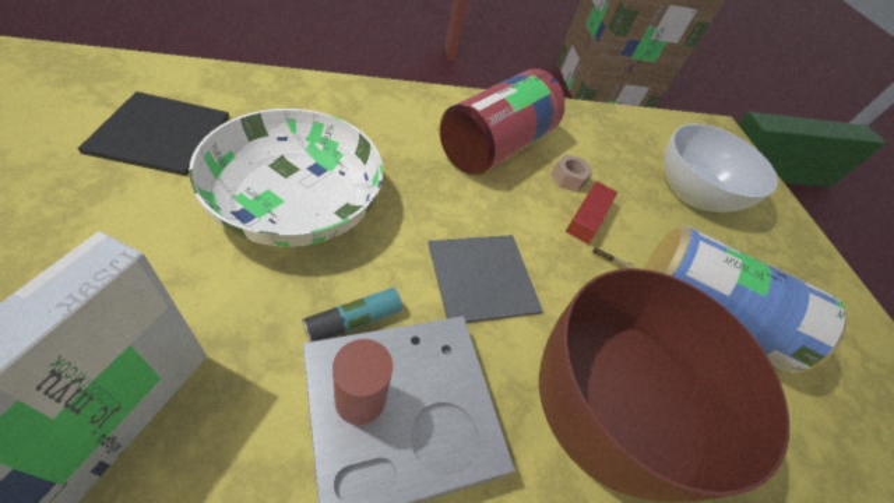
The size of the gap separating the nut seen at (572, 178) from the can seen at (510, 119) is 30 millimeters.
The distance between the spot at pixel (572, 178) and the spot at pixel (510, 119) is 87 millimeters.
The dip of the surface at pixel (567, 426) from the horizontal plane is 84°.
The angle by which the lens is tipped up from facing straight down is 39°.
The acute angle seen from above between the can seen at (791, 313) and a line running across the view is 27°.
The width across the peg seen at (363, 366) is 29 millimeters.
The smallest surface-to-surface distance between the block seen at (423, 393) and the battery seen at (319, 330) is 4 millimeters.
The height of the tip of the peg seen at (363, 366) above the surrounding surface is 48 millimeters.
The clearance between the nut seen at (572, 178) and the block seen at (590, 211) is 8 millimeters.
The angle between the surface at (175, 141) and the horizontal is 0°.
